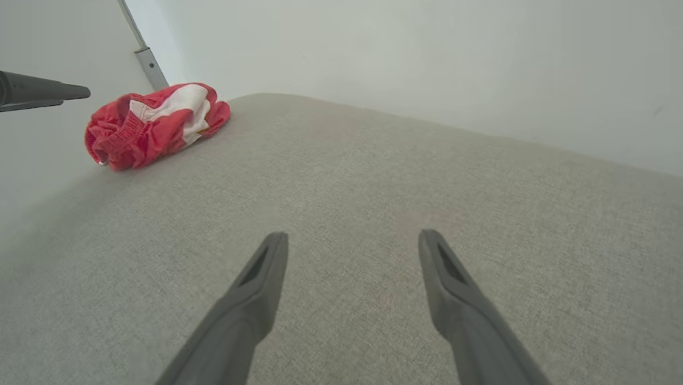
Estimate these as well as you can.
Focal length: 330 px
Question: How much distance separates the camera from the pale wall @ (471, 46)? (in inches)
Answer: That's 18.1 inches.

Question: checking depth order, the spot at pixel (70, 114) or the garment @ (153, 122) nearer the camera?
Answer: Closer: the garment @ (153, 122)

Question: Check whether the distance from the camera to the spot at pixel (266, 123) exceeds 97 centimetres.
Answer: no

